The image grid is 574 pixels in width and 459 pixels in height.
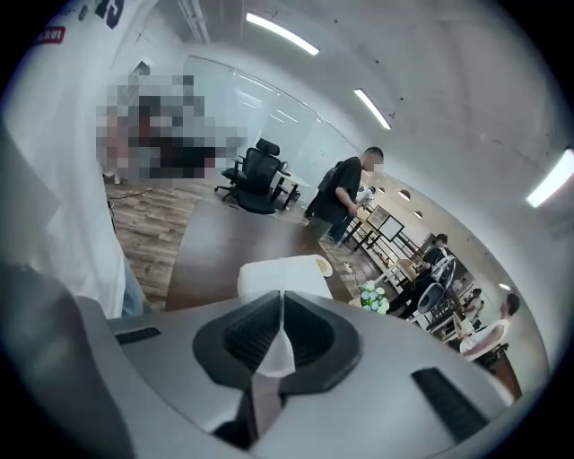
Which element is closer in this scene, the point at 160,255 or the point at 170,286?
the point at 170,286

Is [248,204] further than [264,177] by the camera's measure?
No

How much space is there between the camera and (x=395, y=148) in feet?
9.577

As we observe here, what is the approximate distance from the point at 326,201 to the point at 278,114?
2.722m

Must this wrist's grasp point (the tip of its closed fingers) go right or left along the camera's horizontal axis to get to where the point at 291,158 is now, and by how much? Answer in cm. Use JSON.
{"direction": "right", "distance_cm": 16.5}

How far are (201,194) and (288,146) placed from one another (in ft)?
7.732

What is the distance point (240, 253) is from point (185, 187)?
2.184 m

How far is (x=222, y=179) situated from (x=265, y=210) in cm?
191.8

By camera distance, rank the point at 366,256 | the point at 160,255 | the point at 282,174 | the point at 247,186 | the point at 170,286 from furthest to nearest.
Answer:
the point at 366,256, the point at 282,174, the point at 247,186, the point at 160,255, the point at 170,286

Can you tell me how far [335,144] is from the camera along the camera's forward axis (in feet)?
11.105

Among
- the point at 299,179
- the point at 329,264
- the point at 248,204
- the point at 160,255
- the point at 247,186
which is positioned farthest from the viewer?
the point at 299,179

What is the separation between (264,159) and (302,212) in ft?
7.046

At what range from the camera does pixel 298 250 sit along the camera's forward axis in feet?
2.478

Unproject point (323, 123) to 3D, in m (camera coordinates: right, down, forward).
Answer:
(0.966, -2.682, 2.934)

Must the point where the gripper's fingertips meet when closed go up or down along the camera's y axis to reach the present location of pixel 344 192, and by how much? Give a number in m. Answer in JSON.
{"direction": "up", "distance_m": 0.358}

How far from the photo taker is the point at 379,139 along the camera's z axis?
336.9 centimetres

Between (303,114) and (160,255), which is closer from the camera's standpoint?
(160,255)

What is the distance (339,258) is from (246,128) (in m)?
3.451

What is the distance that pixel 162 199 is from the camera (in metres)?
1.468

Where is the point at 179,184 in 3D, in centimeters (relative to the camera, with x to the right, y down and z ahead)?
(-181.5, -73.3, 191.7)

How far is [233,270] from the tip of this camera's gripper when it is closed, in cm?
41.2

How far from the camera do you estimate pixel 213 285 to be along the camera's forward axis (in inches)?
14.88

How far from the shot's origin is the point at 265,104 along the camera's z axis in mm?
2376

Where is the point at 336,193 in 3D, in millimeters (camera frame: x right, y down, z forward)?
(456, -303, 1154)

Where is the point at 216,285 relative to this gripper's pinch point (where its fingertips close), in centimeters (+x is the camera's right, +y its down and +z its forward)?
(-21.3, 13.3, 27.7)

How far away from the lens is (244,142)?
2.775 meters

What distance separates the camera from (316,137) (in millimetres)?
3136
